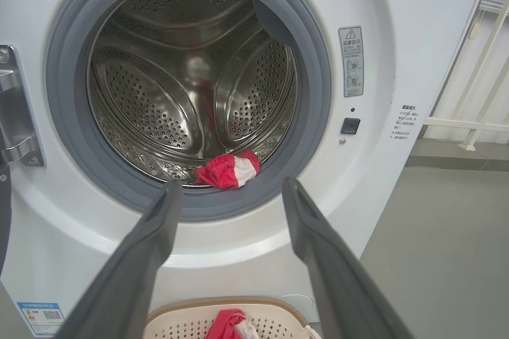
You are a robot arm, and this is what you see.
<question>Planning a pinch grasp on the drum garment at pixel 227,170: how wide is it?
A: 3 cm
B: 6 cm</question>
<answer>B</answer>
<question>The drum garment at pixel 227,170 — depth?
A: 24 cm
B: 76 cm
C: 43 cm</question>
<answer>C</answer>
<question>Work out how long the drum garment at pixel 227,170 is.
A: 23 cm
B: 12 cm</question>
<answer>B</answer>
